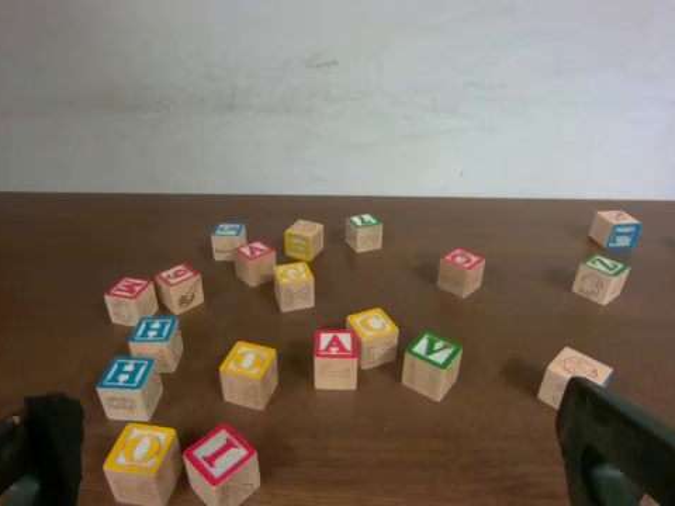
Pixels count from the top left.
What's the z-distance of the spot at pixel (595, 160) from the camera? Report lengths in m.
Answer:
Roughly 0.597 m from the viewpoint.
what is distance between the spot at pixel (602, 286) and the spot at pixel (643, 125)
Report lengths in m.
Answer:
About 0.279 m, straight-line.
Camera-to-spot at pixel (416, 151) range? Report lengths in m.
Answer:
Somewhere near 0.596 m.
